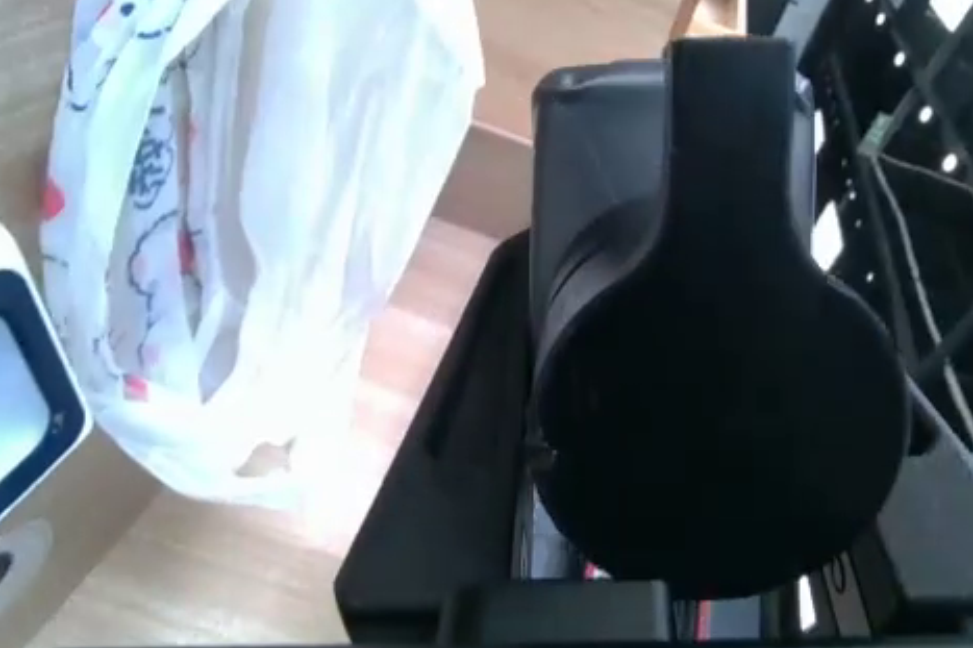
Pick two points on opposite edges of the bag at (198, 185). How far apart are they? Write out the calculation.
True size ≈ 20.2 cm
Opposite edges: (49, 159), (422, 226)
Apparent size = √((422 − 49)² + (226 − 159)²) = 379 px
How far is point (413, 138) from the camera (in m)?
0.406
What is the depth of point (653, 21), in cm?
71.3
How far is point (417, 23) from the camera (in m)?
0.386
